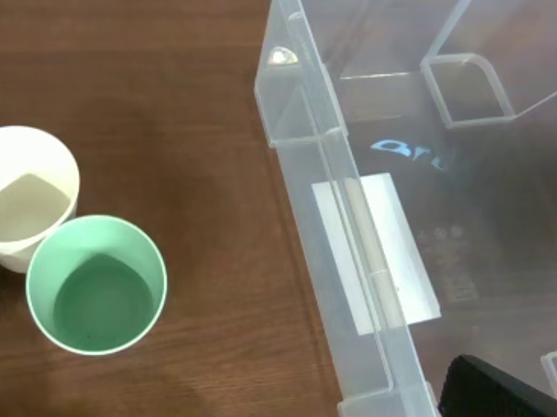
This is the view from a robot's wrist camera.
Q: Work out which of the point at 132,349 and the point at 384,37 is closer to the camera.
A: The point at 132,349
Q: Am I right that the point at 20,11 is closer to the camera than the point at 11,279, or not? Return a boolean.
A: False
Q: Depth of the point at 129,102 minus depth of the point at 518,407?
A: 32.6cm
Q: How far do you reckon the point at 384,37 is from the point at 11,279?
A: 35.3cm
